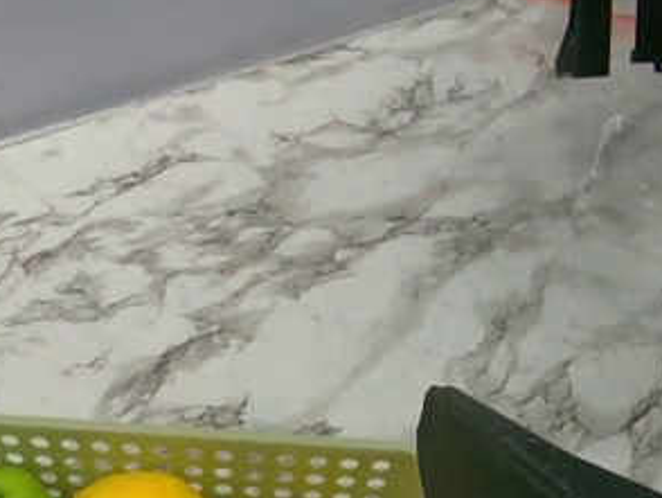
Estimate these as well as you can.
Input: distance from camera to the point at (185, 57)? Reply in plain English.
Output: Relative to the camera, the point at (185, 57) sits at a depth of 70.9 cm.
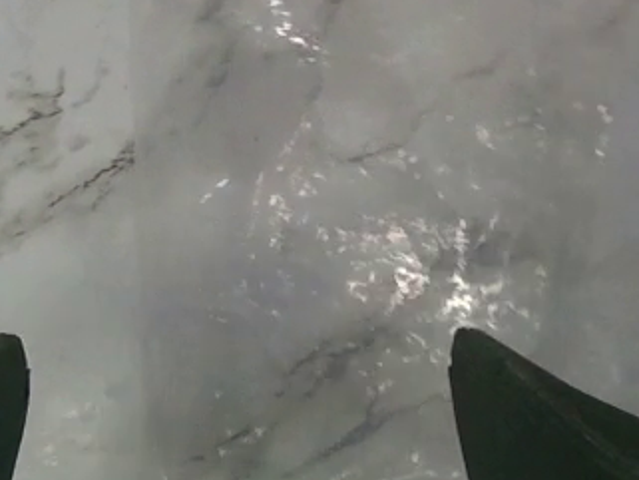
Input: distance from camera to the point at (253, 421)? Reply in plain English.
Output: Relative to the camera, the point at (253, 421) sits at a depth of 20.8 cm.
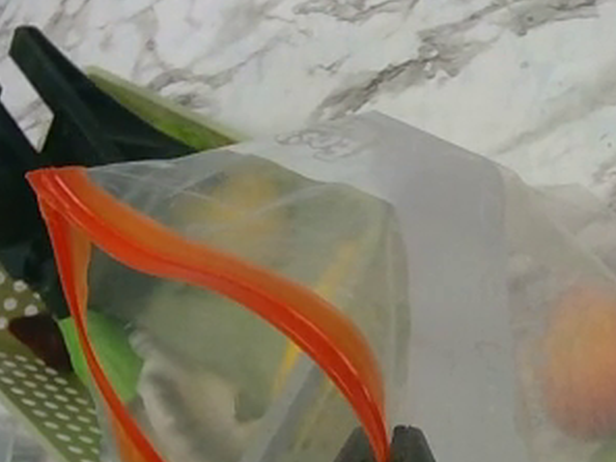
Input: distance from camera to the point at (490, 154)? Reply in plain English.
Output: Relative to the camera, the point at (490, 154) sits at a depth of 45.6 cm.
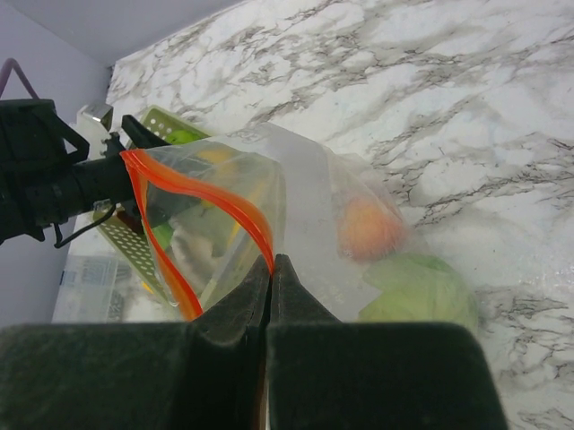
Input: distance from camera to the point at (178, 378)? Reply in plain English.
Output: Relative to the camera, the point at (178, 378) sits at a depth of 3.5 cm.
